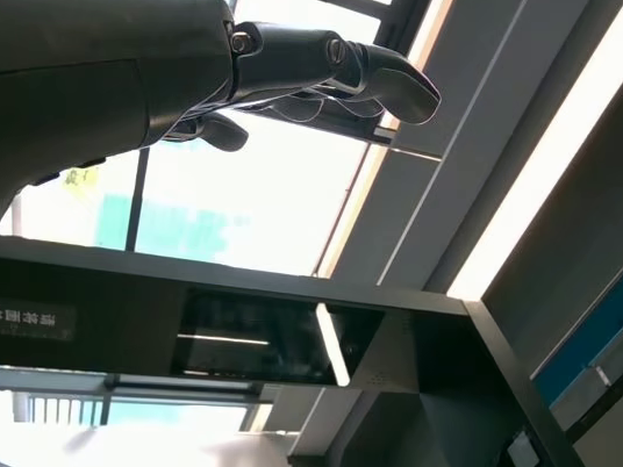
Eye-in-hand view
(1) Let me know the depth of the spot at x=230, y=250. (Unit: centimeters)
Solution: 347.3 cm.
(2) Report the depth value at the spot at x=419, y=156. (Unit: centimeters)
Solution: 305.7 cm.
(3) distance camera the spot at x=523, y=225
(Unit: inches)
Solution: 81.0 in.
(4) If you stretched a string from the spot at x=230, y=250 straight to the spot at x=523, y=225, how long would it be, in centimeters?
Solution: 201.3 cm.
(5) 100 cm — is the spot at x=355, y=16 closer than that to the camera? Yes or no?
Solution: No.
